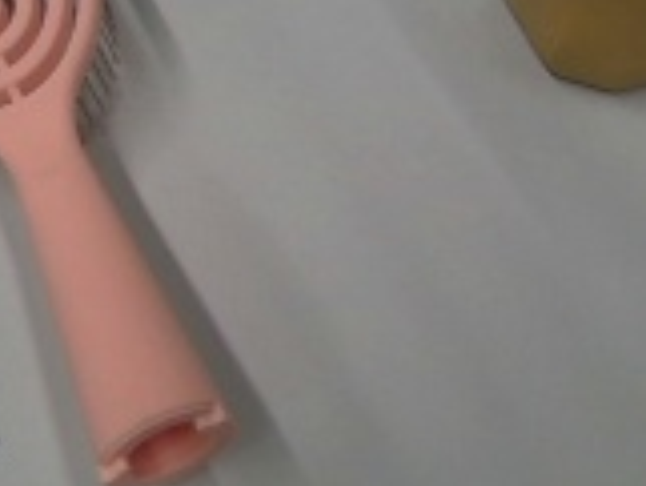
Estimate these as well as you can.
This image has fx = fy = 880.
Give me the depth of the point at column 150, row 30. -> Approximately 27.9 centimetres.
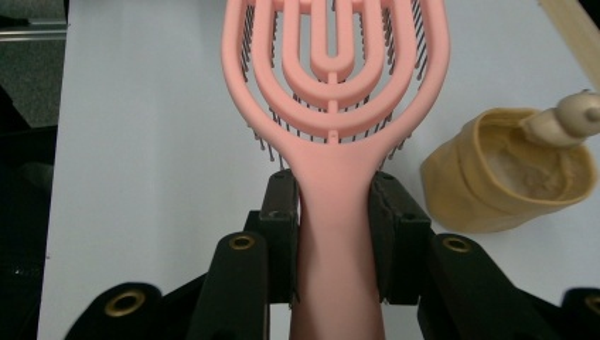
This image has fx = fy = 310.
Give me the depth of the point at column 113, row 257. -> Approximately 20.4 centimetres.
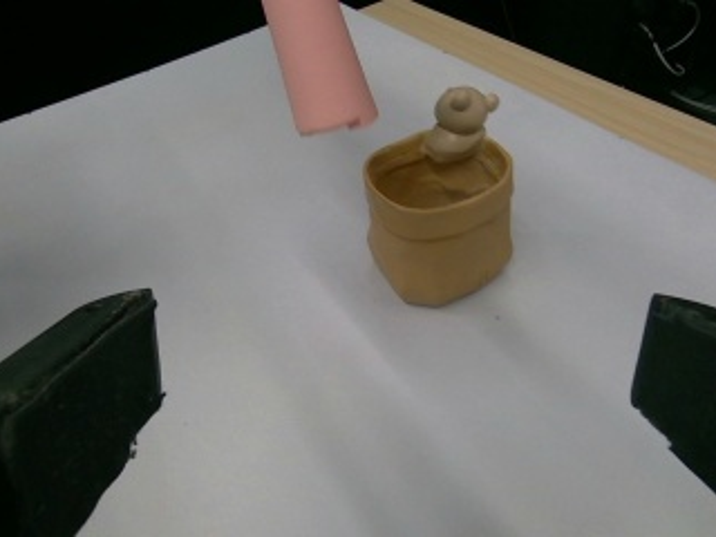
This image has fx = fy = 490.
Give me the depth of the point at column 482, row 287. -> Approximately 29.4 centimetres.
